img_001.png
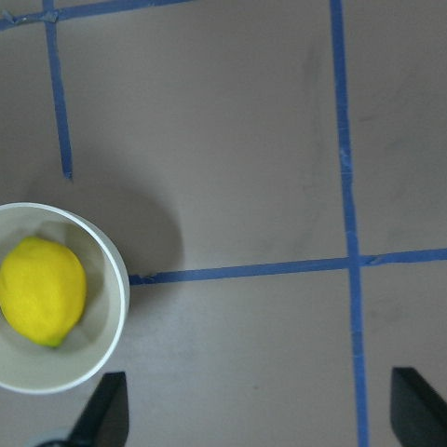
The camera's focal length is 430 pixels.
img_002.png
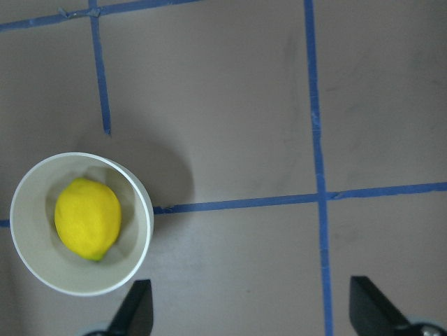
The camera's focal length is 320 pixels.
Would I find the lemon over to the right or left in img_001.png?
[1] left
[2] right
[1] left
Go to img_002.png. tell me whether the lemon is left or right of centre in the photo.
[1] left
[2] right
[1] left
